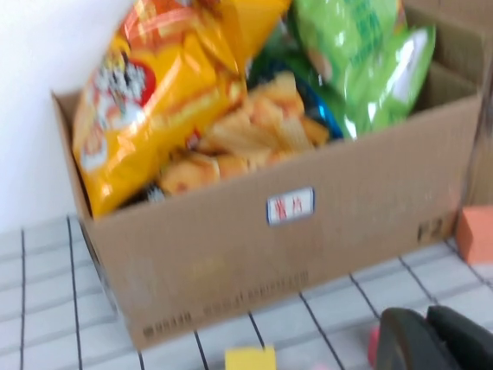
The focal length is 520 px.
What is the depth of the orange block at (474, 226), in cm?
45.5
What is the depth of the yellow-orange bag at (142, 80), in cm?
38.1
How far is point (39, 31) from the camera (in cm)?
46.6
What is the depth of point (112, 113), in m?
0.375
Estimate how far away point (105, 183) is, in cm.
37.0
